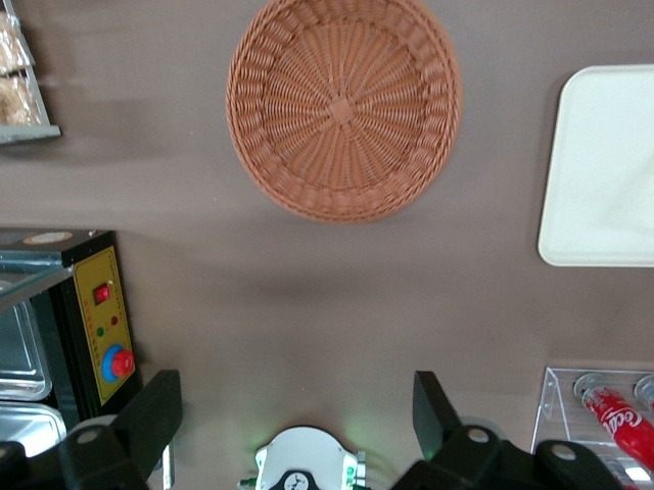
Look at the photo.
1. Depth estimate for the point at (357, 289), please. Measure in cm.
61.8 centimetres
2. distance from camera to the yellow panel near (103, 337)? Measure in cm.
59.2 centimetres
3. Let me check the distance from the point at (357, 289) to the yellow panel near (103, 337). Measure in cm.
38.9 centimetres
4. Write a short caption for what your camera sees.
Tabletop with basket, tray and bottles
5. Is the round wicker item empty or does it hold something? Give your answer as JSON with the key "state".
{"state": "empty"}
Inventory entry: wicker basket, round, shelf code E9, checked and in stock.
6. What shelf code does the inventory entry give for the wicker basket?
Shelf code E9
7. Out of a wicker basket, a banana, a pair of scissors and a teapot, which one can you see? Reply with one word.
Basket
